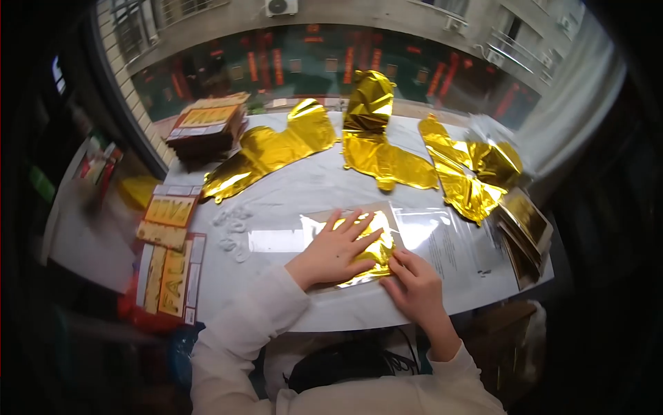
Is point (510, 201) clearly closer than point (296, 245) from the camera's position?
No

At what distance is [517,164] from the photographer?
1.514 feet

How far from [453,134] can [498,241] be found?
1.423 feet

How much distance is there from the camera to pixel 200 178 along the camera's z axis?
463mm

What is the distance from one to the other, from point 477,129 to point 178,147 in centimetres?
89.4

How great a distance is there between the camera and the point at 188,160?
469 millimetres

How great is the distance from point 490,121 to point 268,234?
0.781 metres

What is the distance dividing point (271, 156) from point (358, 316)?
42.2 cm

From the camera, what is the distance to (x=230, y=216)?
0.423 metres

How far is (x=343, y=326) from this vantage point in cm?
34.5

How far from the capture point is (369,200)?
1.531ft

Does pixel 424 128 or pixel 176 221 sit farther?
pixel 424 128

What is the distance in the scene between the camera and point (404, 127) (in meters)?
0.600

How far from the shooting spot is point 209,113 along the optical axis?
1.432ft

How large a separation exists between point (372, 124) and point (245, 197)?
1.295 ft

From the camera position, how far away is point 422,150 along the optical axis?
1.812 feet

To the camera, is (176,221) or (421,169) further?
(421,169)

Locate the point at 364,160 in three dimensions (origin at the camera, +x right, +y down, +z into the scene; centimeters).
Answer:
(6.4, -15.0, 51.6)

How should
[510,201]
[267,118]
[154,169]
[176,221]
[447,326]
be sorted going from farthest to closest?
[154,169]
[267,118]
[510,201]
[176,221]
[447,326]

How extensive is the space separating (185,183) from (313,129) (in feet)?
1.254

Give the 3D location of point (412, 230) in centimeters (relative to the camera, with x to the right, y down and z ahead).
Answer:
(15.8, 2.2, 44.0)

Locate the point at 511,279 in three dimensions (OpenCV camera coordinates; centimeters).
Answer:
(44.0, 15.0, 39.3)

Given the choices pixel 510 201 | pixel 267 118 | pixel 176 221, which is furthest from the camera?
pixel 267 118
